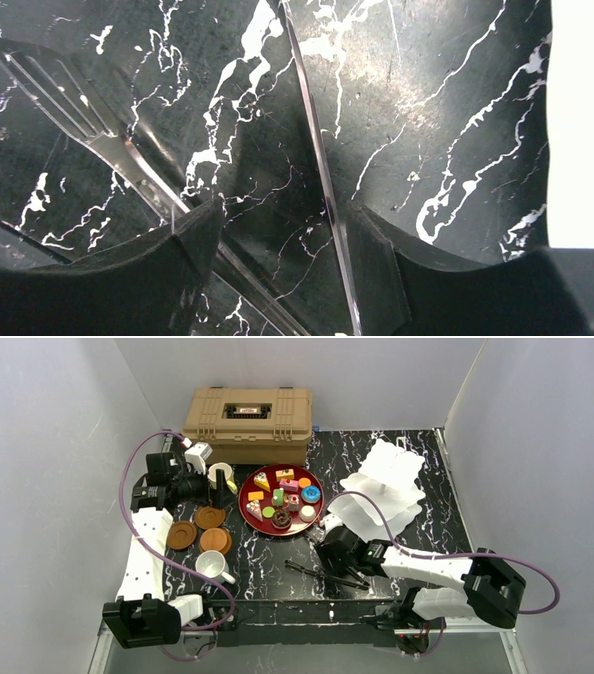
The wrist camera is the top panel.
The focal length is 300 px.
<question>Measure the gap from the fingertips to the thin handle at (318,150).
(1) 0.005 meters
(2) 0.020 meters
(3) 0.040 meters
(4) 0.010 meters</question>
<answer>3</answer>
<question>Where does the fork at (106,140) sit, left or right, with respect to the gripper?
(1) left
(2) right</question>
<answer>1</answer>
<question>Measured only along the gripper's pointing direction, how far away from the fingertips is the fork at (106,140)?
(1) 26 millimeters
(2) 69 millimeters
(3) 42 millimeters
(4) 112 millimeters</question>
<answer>3</answer>
